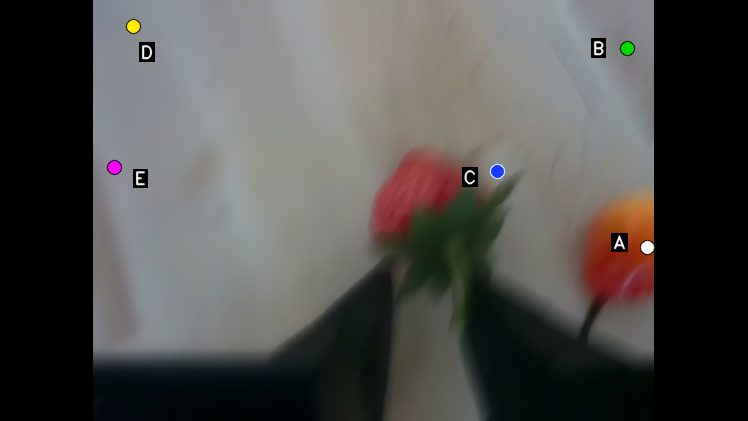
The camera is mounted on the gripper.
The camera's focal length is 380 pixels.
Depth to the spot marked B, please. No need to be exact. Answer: Approx. 130 millimetres
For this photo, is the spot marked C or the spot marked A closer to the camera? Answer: The spot marked A
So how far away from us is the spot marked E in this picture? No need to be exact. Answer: Approx. 131 millimetres
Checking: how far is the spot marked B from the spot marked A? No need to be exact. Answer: Approx. 80 millimetres
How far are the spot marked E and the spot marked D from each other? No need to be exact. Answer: Approx. 55 millimetres
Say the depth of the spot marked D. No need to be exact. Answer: Approx. 143 millimetres
